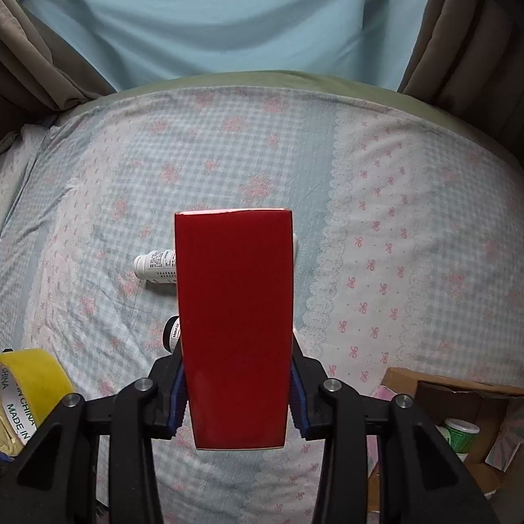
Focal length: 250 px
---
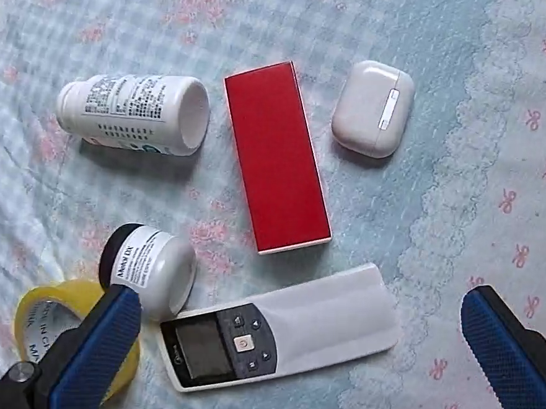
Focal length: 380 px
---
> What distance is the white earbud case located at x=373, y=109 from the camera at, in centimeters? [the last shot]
22.3 cm.
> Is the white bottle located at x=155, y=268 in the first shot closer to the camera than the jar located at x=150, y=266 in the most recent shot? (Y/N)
N.
